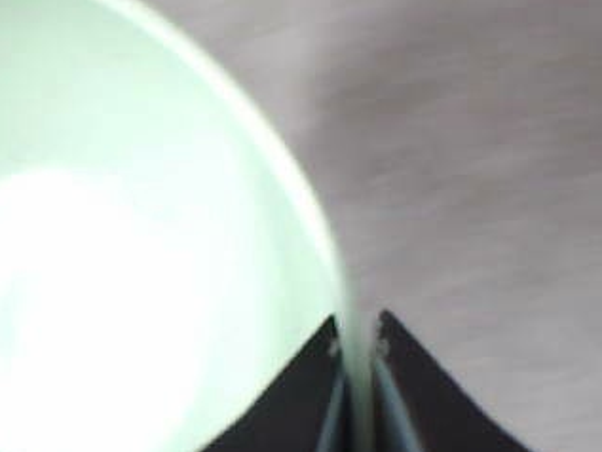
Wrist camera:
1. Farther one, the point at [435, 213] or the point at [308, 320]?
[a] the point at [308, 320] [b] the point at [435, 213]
b
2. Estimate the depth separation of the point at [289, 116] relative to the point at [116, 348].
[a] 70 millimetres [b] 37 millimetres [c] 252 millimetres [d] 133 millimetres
d
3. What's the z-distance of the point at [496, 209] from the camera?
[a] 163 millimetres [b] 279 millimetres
b
